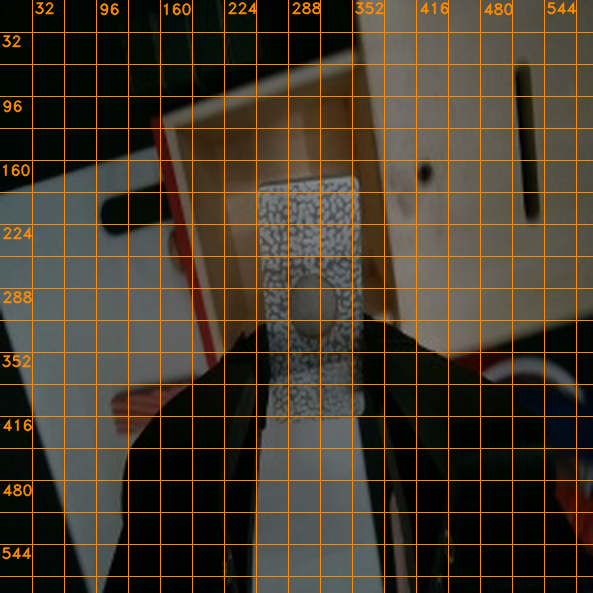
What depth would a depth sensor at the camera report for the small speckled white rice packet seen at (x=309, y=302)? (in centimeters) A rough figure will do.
13 centimeters.
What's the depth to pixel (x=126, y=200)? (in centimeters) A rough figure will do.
29 centimeters.
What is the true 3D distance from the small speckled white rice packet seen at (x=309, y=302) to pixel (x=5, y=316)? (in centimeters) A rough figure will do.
29 centimeters.
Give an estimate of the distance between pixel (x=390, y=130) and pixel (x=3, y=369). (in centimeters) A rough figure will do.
33 centimeters.
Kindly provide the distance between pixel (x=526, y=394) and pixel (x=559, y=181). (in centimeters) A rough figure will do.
10 centimeters.
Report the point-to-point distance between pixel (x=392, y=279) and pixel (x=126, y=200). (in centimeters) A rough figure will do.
21 centimeters.
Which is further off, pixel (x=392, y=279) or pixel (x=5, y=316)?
Pixel (x=5, y=316).
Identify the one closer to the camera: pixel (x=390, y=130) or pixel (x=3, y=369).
Pixel (x=390, y=130).
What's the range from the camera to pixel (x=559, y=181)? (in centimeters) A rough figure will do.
19 centimeters.
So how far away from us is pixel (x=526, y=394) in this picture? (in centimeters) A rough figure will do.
23 centimeters.
